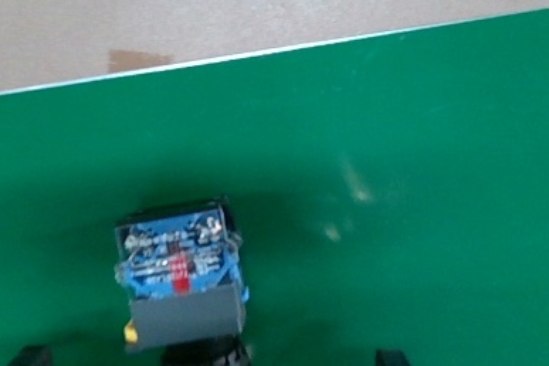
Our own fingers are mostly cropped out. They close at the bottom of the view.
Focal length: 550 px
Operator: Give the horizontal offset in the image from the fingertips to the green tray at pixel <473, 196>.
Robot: 8.4 cm to the right
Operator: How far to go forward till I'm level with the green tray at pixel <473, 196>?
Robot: 2.5 cm
